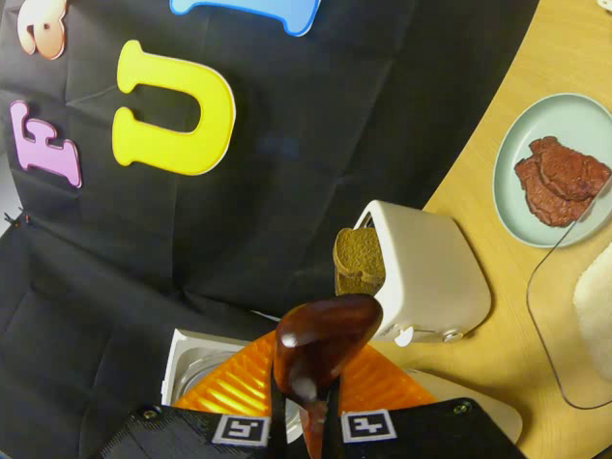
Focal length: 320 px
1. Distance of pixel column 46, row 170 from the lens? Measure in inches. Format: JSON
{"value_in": 27.9}
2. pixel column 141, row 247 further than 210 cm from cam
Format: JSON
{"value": false}
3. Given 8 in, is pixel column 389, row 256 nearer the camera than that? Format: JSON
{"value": false}
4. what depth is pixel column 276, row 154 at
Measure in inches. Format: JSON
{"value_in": 25.3}
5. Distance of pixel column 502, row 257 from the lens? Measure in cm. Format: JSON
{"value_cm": 37.8}
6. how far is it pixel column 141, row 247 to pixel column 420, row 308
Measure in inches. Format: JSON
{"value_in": 33.8}
